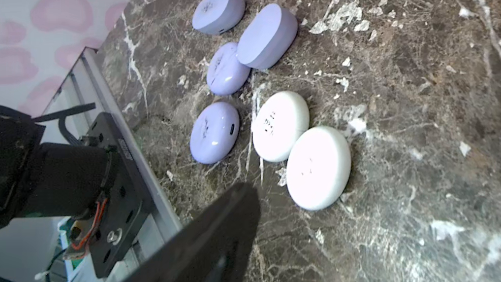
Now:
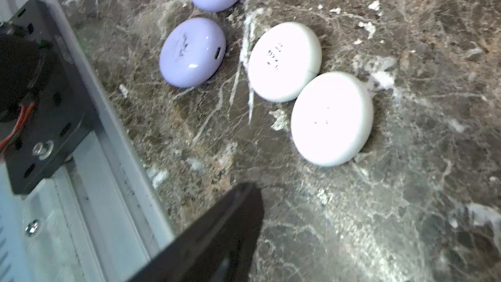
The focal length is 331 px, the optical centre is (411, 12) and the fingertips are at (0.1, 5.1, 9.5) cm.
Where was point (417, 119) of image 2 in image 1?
[386, 154]
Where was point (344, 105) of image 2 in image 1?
[323, 154]
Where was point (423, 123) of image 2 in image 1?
[391, 157]
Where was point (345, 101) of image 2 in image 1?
[324, 151]
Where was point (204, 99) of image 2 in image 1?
[227, 170]
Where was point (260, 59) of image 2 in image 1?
[259, 128]
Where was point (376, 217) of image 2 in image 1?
[361, 247]
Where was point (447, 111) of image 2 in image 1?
[408, 142]
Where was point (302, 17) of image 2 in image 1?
[293, 84]
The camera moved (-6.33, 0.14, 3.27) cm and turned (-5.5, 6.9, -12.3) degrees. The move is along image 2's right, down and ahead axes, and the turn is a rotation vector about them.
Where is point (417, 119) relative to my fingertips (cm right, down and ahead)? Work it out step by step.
Same point in image 1: (386, 154)
Lens distortion: small
Without the rotation = (386, 154) rotated by (5.5, -6.9, 12.3) degrees = (321, 108)
Disparity in x = 321 - 417 = -96 px
Pixels from centre = 321 - 411 = -90 px
Depth = (focal length * move right - pixels from centre * move ahead) / disparity = (331 * (-6.33) - (-90) * 3.27) / (-96) = (-2095.23 - (-294.3)) / (-96) = -1800.93 / (-96) = 18.8 cm
Right of the camera ~ 0.3 cm
Down from the camera ~ 5.6 cm
From the fingertips = (right, down, depth) - fingertips = (0.3, 5.6, 18.8) - (0.1, 5.1, 9.5) = (0.2, 0.5, 9.3) cm
If I closed now, would that point be between the fingertips? no
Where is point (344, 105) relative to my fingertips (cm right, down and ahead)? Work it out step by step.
Same point in image 1: (323, 154)
Lens distortion: small
Without the rotation = (323, 154) rotated by (5.5, -6.9, 12.3) degrees = (257, 97)
Disparity in x = 257 - 344 = -87 px
Pixels from centre = 257 - 411 = -154 px
Depth = (focal length * move right - pixels from centre * move ahead) / disparity = (331 * (-6.33) - (-154) * 3.27) / (-87) = (-2095.23 - (-503.58)) / (-87) = -1591.65 / (-87) = 18.3 cm
Right of the camera ~ -3.7 cm
Down from the camera ~ 4.8 cm
From the fingertips = (right, down, depth) - fingertips = (-3.7, 4.8, 18.3) - (0.1, 5.1, 9.5) = (-3.8, -0.3, 8.8) cm
If I closed now, would that point be between the fingertips? no
